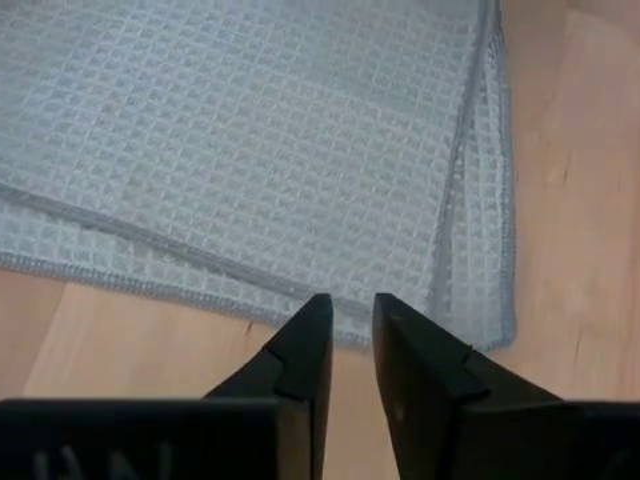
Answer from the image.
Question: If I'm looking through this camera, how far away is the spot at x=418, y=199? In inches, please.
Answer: Approx. 7.9 in

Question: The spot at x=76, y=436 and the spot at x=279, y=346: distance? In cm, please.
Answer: Approx. 4.3 cm

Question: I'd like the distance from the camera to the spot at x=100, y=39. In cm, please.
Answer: Approx. 19.9 cm

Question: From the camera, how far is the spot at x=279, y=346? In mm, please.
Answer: Approx. 75 mm

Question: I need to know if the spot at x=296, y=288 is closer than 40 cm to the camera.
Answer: Yep

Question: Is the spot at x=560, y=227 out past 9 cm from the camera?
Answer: Yep

